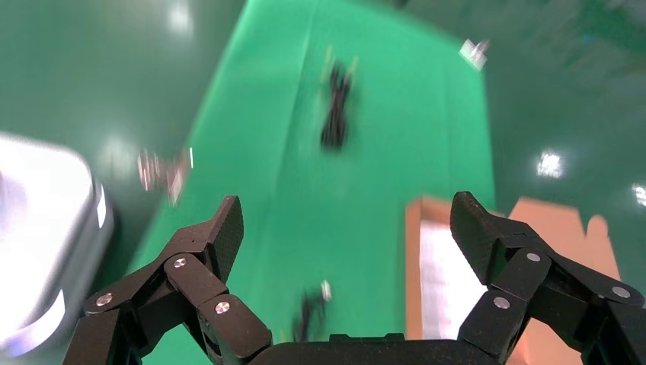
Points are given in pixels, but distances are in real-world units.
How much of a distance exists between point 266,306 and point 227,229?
35.5cm

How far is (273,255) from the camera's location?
0.480 meters

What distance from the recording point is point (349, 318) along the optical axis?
1.575ft

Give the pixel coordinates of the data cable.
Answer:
(334,106)

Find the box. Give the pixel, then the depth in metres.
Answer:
(414,274), 0.541 metres

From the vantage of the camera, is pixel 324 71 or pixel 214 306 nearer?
pixel 214 306

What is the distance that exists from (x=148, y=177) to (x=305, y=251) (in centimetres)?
24.6

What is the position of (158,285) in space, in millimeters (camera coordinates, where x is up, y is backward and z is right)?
(-30, -98, -49)

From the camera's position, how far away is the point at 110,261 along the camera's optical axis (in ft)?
1.342

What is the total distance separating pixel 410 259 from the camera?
553mm

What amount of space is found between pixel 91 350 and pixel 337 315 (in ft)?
1.430

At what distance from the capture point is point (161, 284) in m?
0.099

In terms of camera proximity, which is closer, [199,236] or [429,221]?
[199,236]

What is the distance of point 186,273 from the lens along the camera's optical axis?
95 mm

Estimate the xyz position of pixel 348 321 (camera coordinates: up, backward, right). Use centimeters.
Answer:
(-19.5, -47.8, 3.4)

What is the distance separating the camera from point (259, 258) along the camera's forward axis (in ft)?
1.543

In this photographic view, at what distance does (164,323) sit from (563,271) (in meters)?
0.118

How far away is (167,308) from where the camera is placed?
0.314 feet

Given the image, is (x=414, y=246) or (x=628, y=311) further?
(x=414, y=246)
